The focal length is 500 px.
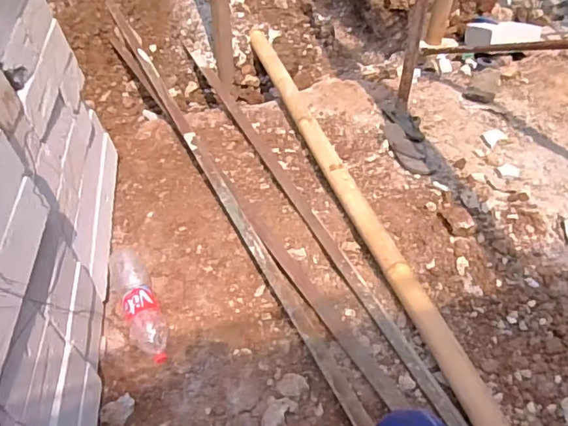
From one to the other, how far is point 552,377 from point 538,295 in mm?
193

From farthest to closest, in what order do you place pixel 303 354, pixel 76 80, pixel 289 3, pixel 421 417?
pixel 289 3 > pixel 76 80 > pixel 303 354 > pixel 421 417

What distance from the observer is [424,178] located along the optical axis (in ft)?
5.144

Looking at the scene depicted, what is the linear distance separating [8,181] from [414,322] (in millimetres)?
883

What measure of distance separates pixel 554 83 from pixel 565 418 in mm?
1373

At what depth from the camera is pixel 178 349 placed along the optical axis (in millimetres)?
1264

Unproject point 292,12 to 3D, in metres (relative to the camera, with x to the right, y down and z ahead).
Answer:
(0.039, -0.894, 2.238)

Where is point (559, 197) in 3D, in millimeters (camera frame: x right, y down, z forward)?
(857, -48, 1564)

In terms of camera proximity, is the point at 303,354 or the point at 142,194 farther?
the point at 142,194

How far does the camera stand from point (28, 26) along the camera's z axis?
3.662ft

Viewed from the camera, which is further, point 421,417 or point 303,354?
point 303,354

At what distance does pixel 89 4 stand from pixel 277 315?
1621mm

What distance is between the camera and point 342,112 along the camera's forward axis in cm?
181.9

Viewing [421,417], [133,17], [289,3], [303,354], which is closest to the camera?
[421,417]

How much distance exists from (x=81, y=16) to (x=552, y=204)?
76.58 inches

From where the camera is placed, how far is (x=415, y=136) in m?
1.699

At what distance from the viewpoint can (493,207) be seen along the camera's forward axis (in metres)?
1.480

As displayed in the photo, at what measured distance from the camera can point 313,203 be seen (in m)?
1.512

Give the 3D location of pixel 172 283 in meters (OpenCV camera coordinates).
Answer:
(-0.305, 0.191, 1.369)

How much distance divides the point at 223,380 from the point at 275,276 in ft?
0.928

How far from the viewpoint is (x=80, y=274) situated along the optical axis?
1.184 meters

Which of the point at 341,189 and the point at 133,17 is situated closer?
the point at 341,189

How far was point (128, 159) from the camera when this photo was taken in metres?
1.734
